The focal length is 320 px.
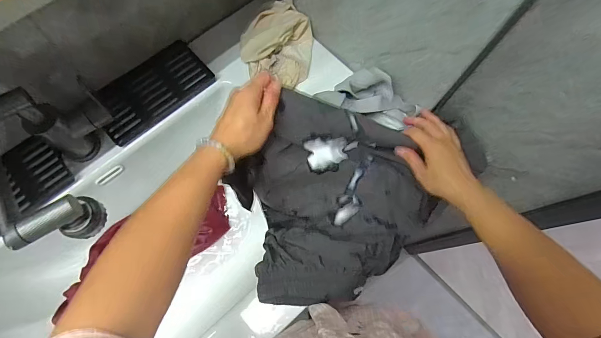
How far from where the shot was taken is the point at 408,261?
3.960ft

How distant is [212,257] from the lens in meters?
0.60

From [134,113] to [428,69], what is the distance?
489mm

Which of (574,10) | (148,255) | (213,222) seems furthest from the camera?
(213,222)

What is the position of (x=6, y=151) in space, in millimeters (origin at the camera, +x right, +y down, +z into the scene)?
(-458, -27, 479)

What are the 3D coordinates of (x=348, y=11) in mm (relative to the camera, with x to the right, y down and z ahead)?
(76, -251, 509)

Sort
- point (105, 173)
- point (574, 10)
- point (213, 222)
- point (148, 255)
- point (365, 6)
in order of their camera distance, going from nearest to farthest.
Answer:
point (148, 255), point (574, 10), point (365, 6), point (105, 173), point (213, 222)

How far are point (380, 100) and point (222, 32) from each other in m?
0.44

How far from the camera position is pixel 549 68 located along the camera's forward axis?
436mm

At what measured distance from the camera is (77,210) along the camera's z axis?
0.34 meters

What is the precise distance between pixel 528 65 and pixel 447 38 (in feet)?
0.47

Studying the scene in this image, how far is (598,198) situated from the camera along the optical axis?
1.775 ft

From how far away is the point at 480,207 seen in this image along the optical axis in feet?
1.29

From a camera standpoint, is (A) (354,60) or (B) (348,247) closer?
(B) (348,247)

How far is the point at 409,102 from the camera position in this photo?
0.53m

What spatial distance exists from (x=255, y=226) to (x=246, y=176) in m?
0.24

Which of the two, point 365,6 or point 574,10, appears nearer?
point 574,10

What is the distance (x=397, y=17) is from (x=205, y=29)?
0.36 meters

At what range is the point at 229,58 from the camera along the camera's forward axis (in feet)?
1.94

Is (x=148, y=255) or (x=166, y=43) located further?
(x=166, y=43)

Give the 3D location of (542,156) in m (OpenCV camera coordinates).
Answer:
(0.390, -0.020, 0.531)

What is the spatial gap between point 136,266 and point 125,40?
0.43m

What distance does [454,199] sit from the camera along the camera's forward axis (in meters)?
0.42
